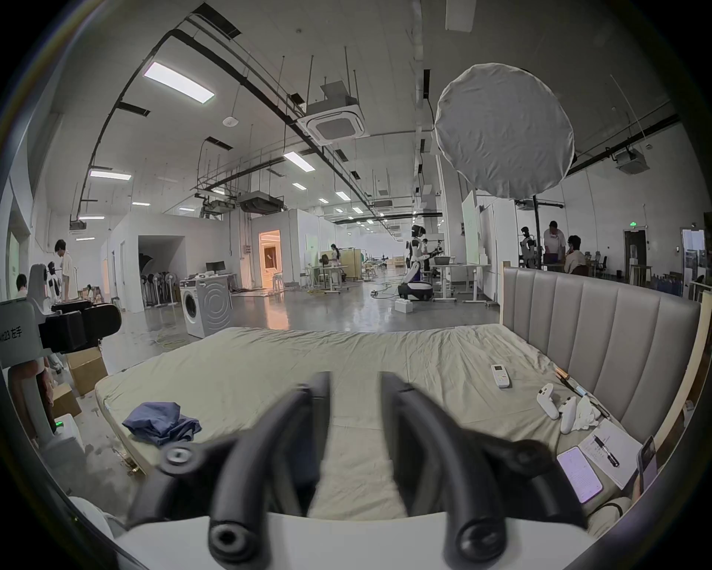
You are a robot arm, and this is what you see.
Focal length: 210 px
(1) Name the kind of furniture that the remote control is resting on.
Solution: A bed with a fitted sheet
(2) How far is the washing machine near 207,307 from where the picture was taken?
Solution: about 2.38 meters
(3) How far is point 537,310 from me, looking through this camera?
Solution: about 0.69 meters
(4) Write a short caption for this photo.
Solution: Robot gripper over a bed in a large indoor workspace
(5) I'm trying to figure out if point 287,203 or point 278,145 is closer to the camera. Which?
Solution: point 278,145
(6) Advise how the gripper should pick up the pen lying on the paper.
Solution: Pinch it gently around the middle of its barrel and lift straight up so the paper stays in place.
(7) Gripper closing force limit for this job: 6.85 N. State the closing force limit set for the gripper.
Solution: The gripper's closing force limit is 6.85 N.
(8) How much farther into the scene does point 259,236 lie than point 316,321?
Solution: about 4.27 meters
